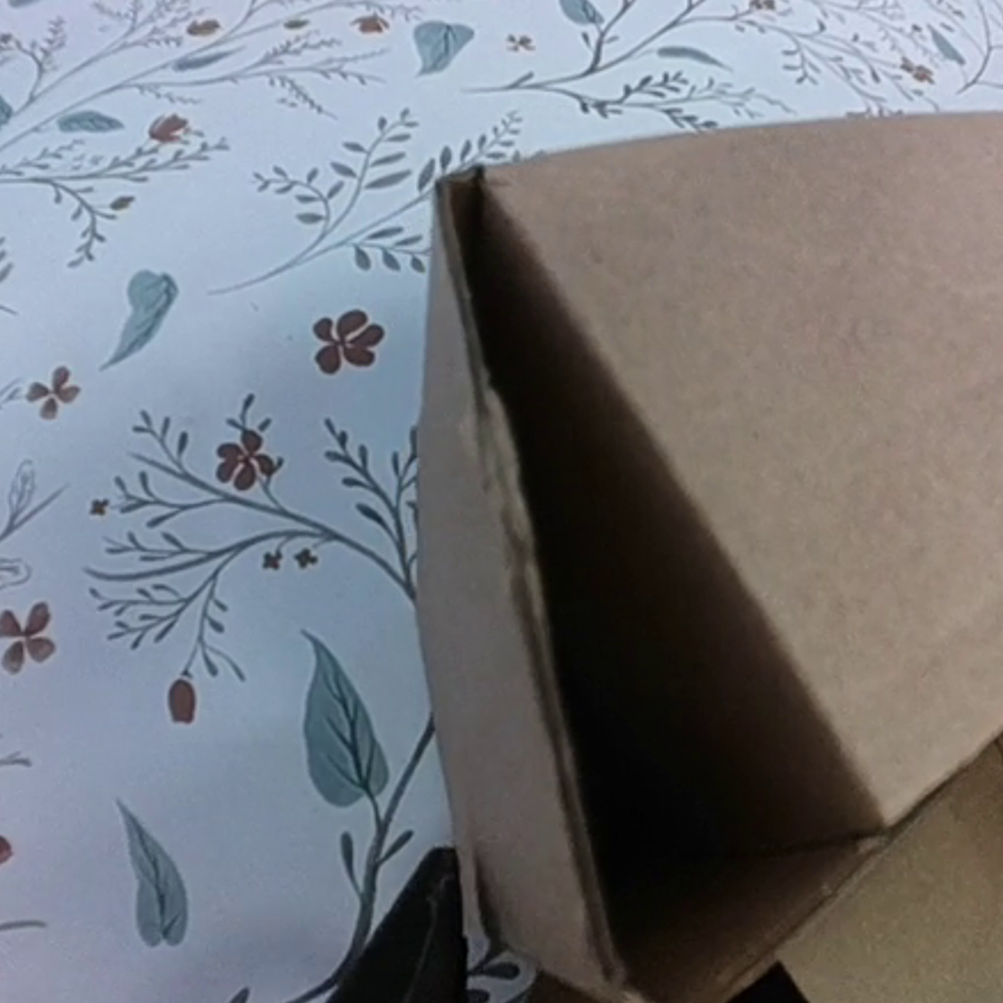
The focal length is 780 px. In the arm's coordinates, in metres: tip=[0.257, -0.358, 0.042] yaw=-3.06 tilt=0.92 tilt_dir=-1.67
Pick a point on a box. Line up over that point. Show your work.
Box: at (793, 488)
Going straight down, the gripper lands at: (568, 887)
Gap right in the image ≈ 0.001 m
Gap up in the image ≈ 0.028 m
Image right, in the arm's axes = (cos(yaw), sin(yaw)) = (cos(-3.06), sin(-3.06)) = (-0.997, -0.082)
Image up, in the arm's axes = (-sin(yaw), cos(yaw)) = (0.082, -0.997)
Move = gap right * image right + gap up * image up = 0.001 * (-0.997, -0.082) + 0.028 * (0.082, -0.997) = (0.001, -0.028) m
Target = tip + move = (0.257, -0.358) + (0.001, -0.028) = (0.258, -0.386) m
Length of the move = sqrt(0.001^2 + (-0.028)^2) = 0.028 m
Lined up already (within 0.02 m)? 0.028 >= 0.02, so no
